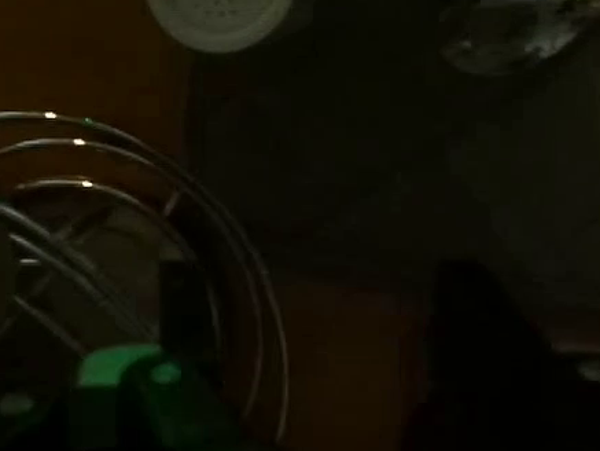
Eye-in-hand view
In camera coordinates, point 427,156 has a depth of 365 mm.
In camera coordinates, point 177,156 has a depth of 376 mm.
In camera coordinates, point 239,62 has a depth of 363 mm.
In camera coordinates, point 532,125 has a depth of 360 mm.
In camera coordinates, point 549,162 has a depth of 362 mm.
